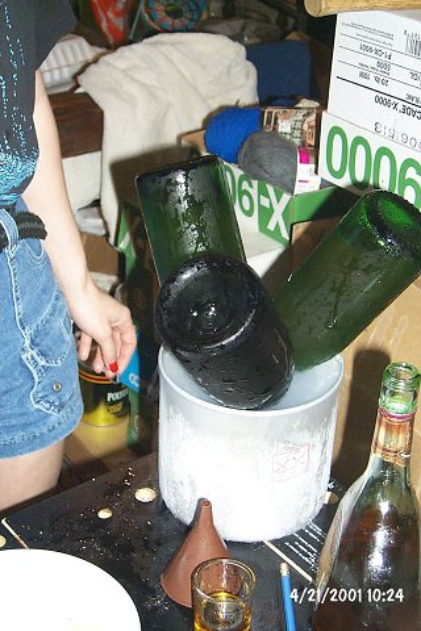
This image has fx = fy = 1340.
A straight line from the cardboard box @ column 272, row 204 to the inverted bottle @ column 225, row 331 would be 0.59m long.
From the lens, the spot at column 26, row 137 is about 1.50m away.
The Euclidean distance from the yellow can @ column 103, row 398 to the green glass bottle @ column 188, row 213 measures 1.01m.
From the viewpoint of this photo, the green glass bottle @ column 188, row 213 is 1.42m away.
The cardboard box @ column 272, row 204 is at a depth of 1.83m.
The distance from the camera to the yellow can is 2.38m.
Checking the inverted bottle @ column 225, row 331 against the spot at column 145, row 162, the farther from the camera turns out to be the spot at column 145, row 162.
